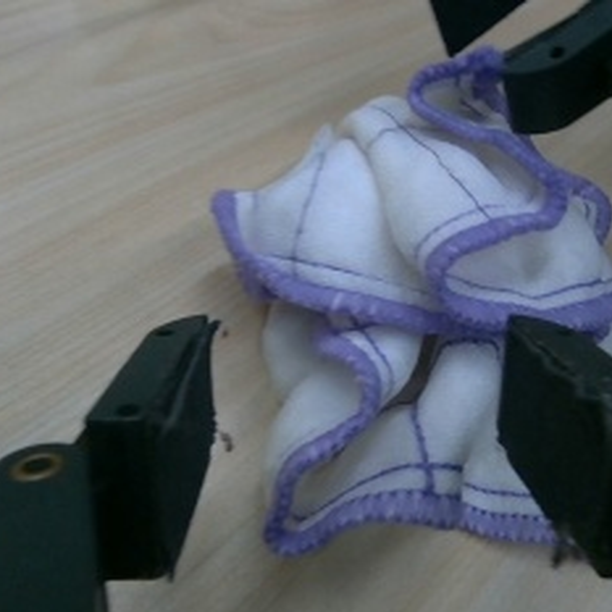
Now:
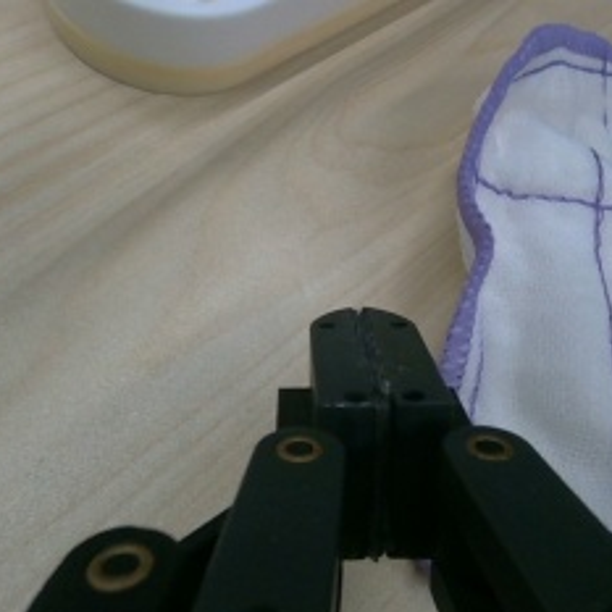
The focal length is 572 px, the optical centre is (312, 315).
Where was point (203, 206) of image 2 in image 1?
[142, 25]
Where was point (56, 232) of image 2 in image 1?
[50, 26]
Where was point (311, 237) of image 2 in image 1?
[209, 46]
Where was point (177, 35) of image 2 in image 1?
out of view
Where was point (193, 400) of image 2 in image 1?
[119, 100]
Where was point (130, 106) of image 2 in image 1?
out of view
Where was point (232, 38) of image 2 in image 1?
out of view
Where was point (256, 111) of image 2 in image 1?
out of view
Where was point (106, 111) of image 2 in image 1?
out of view
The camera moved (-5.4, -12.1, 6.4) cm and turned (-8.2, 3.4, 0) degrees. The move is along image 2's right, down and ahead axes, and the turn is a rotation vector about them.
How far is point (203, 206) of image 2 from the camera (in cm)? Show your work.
Same point in image 1: (142, 25)
Lens distortion: small
With the camera's turn undone = (142, 25) rotated by (8.2, -3.4, 0) degrees = (87, -95)
Parallax in y = -95 - 206 = -301 px
Pixels from centre = -95 - 315 = -410 px
Depth = (focal length · move down - pixels from centre · move ahead) / parallax = (572 · (-12.1) - (-410) · 6.4) / (-301) = (-6921.2 - (-2624)) / (-301) = -4297.2 / (-301) = 14.3 cm
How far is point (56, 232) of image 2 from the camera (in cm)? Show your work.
Same point in image 1: (50, 26)
Lens distortion: small
With the camera's turn undone = (50, 26) rotated by (8.2, -3.4, 0) degrees = (-19, -97)
Parallax in y = -97 - 232 = -329 px
Pixels from centre = -97 - 315 = -412 px
Depth = (focal length · move down - pixels from centre · move ahead) / parallax = (572 · (-12.1) - (-412) · 6.4) / (-329) = (-6921.2 - (-2636.8)) / (-329) = -4284.4 / (-329) = 13.0 cm
